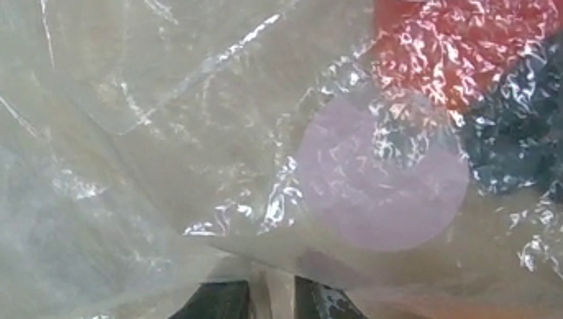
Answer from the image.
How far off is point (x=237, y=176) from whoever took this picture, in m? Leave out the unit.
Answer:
0.182
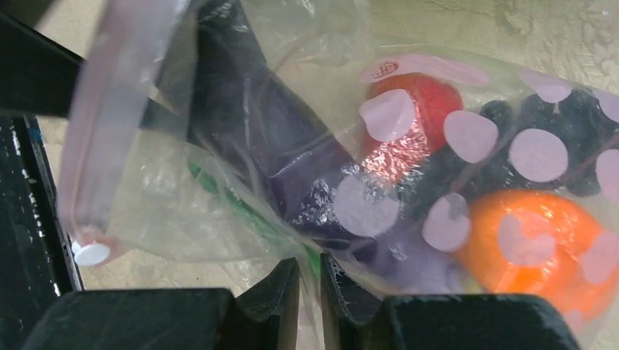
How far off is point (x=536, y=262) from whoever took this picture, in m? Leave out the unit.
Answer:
0.137
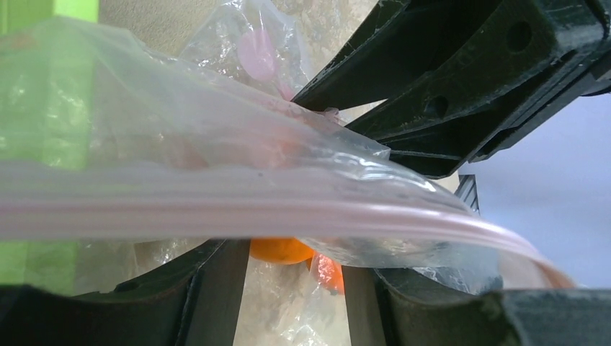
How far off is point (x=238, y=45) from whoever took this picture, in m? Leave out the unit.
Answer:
0.201
